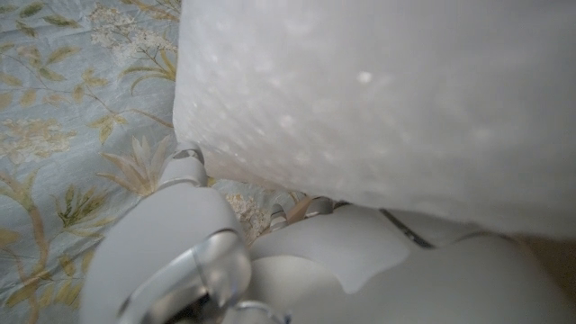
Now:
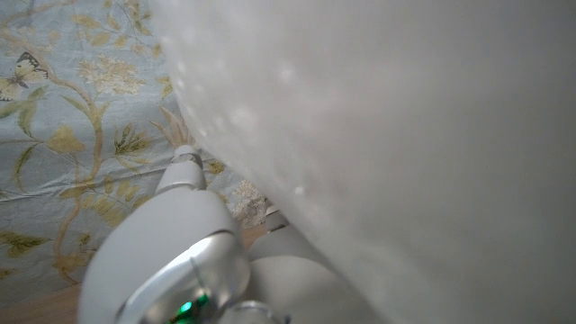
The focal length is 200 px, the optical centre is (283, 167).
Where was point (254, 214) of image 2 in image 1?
[249, 227]
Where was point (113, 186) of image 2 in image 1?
[75, 265]
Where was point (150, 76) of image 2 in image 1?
[80, 125]
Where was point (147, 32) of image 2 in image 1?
[59, 78]
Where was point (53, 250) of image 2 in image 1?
out of view
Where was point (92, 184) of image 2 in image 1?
[45, 274]
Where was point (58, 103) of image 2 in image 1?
out of view
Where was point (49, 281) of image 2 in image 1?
out of view
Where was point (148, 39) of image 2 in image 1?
[64, 84]
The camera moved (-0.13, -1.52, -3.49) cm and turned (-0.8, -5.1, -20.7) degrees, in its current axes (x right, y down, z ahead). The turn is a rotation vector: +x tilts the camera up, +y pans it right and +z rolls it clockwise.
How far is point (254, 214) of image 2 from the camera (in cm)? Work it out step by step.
In image 1: (249, 227)
Lens distortion: small
Corrected for the turn = (249, 227) rotated by (0.8, 5.1, 20.7) degrees = (249, 211)
Shift in x = 249 − 254 = -5 px, too small to triangulate
Depth ≈ 47.8 cm
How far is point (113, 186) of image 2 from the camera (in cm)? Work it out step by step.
In image 1: (75, 265)
Lens distortion: small, but non-square pixels can throw off triangulation
Depth ≈ 35.3 cm
